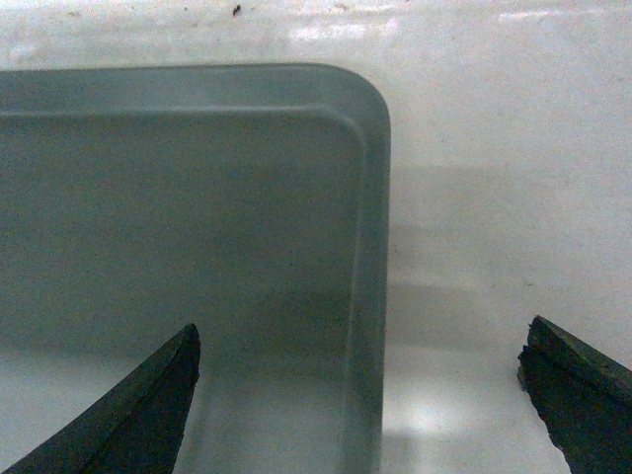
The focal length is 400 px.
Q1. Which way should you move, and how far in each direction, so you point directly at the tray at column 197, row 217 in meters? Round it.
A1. That's 0.05 m to the left and 0.01 m up.

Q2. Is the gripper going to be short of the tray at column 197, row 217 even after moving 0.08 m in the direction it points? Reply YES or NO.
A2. NO.

